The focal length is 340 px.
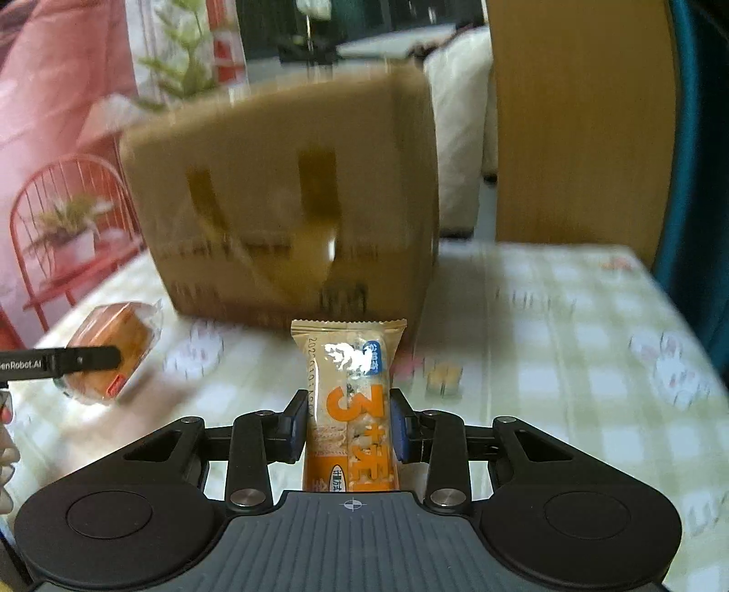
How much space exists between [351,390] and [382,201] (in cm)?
15.8

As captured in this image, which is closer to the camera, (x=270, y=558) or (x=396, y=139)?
(x=270, y=558)

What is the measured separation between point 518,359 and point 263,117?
0.293 metres

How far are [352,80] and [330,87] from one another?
0.63 inches

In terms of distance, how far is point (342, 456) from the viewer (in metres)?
0.112

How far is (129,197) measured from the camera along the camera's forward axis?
0.869m

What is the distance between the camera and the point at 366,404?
0.401 feet

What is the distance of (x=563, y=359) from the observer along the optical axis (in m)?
0.272

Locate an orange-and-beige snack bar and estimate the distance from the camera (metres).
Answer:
(353, 410), 0.121 metres

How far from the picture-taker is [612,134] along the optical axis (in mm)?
371

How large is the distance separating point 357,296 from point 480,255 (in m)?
0.236

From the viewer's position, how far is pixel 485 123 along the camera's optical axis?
0.659 meters

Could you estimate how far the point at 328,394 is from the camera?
0.125m

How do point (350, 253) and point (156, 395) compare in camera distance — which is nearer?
point (350, 253)

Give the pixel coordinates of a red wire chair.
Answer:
(59, 219)

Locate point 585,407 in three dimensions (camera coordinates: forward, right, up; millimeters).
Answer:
(225, 188, -73)

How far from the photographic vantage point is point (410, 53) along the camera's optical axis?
1.067 metres

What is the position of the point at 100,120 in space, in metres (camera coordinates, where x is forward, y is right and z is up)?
(0.692, -0.781, 0.608)

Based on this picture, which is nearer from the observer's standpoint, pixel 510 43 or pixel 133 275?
pixel 510 43

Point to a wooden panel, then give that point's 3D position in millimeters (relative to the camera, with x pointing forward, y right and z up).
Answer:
(579, 123), at (402, 368, 320)
